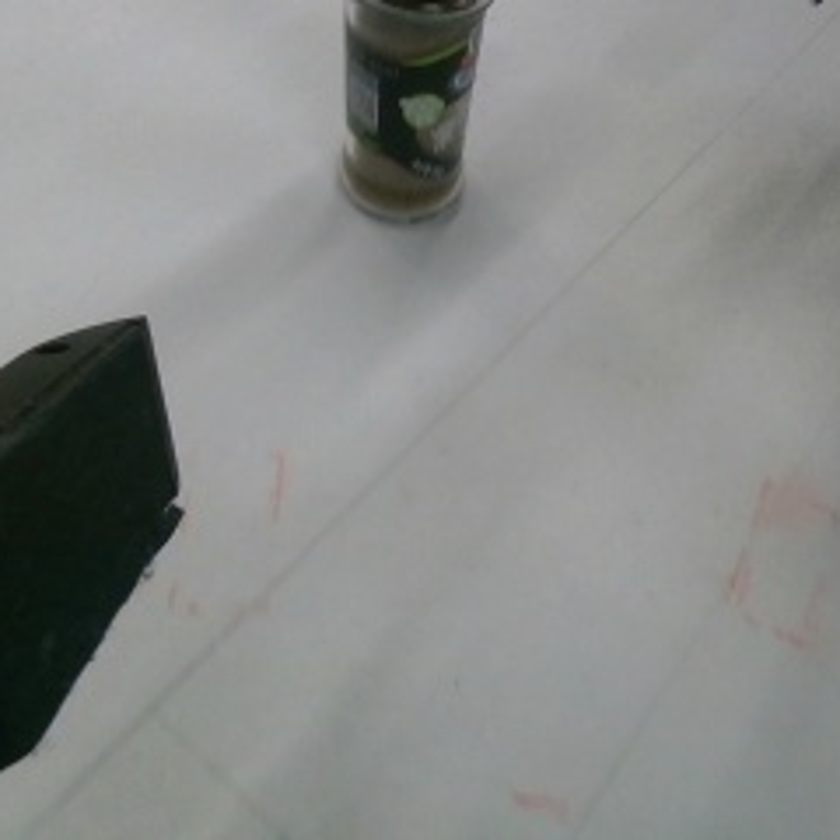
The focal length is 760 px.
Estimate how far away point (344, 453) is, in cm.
20.8
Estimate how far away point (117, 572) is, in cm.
7.7
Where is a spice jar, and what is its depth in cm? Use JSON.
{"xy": [414, 40], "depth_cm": 18.9}
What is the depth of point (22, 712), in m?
0.065
